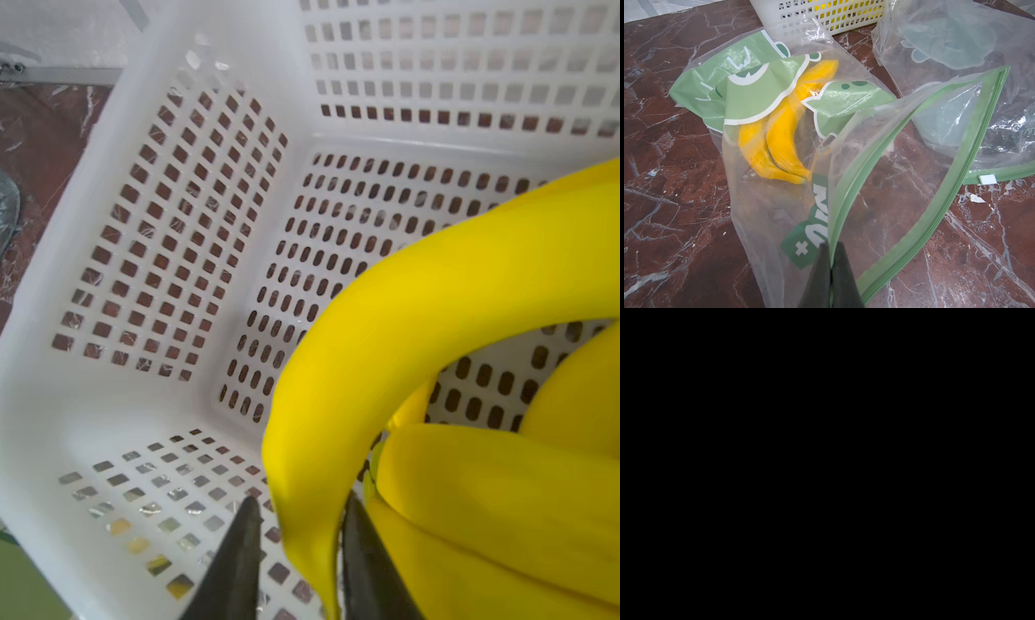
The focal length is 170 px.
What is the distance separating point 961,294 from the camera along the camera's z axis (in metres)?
0.161

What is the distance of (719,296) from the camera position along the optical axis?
0.534ft

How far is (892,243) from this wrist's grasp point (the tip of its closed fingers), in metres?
0.112

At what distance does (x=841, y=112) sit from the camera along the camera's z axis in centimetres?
19.7

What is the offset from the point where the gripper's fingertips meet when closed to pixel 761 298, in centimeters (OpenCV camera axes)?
(-6.5, 7.5, 6.6)

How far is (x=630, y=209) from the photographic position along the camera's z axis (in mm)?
198

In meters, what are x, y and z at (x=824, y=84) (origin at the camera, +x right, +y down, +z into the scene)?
(-0.006, -0.080, 0.210)

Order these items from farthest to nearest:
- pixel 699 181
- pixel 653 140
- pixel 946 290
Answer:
pixel 653 140 → pixel 699 181 → pixel 946 290

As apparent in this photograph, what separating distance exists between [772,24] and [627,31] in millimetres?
328

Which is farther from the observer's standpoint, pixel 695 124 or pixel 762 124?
pixel 695 124

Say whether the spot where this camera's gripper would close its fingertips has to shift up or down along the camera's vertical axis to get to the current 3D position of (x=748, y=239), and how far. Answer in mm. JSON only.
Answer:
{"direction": "down", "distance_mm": 33}

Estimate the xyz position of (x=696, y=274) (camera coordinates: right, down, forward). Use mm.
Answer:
(-129, 109, 171)

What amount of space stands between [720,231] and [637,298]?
8.1 centimetres

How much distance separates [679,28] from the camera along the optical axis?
1.139 ft

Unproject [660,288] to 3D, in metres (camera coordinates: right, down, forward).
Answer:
(-0.158, 0.119, 0.166)

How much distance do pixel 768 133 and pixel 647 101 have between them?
232mm

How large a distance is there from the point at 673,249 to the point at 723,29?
366 millimetres

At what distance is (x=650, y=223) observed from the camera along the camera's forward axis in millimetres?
191

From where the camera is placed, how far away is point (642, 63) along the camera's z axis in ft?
0.990

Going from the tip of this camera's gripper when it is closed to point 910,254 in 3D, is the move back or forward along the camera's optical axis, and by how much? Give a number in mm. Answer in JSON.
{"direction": "forward", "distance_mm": 76}

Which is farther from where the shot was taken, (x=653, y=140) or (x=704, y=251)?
(x=653, y=140)

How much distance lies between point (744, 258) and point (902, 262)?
0.514 ft

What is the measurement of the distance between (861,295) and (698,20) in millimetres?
523

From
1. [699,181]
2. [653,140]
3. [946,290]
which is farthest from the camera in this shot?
[653,140]

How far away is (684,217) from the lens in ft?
0.634

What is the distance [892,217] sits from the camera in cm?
19.0
